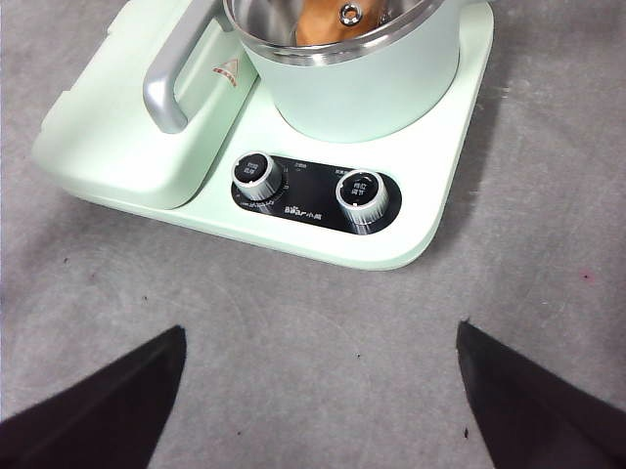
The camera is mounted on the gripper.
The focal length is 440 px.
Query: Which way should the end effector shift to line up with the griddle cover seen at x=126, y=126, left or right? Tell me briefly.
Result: That's left.
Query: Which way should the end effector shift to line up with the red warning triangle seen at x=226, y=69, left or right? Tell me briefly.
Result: That's left.
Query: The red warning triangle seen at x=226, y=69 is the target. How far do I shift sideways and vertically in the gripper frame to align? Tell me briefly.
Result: Move the gripper 3.1 inches left and 2.6 inches up.
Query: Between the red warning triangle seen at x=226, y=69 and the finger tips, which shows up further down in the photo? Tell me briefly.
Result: In the photo, the finger tips appear further down.
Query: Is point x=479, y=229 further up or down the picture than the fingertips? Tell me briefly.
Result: Point x=479, y=229 is further up in the picture.
